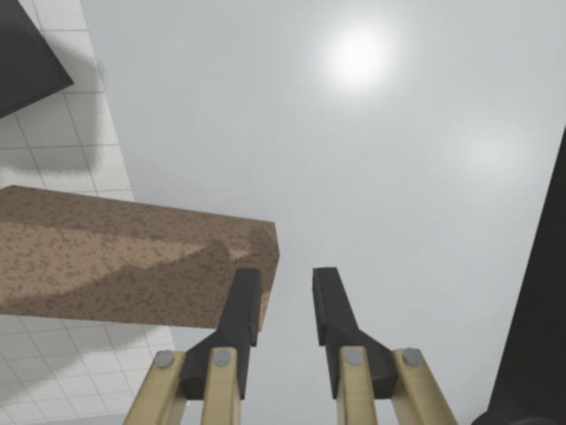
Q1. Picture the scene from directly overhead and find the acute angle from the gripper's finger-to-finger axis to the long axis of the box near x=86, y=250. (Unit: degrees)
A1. Approx. 13 degrees

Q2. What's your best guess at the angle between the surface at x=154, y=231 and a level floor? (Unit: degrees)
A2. Approx. 90 degrees

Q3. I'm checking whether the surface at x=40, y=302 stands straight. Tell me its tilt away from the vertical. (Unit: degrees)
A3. Approx. 90 degrees

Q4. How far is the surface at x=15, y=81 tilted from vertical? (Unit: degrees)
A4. Approx. 90 degrees

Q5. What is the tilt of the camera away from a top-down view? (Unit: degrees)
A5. Approx. 26 degrees

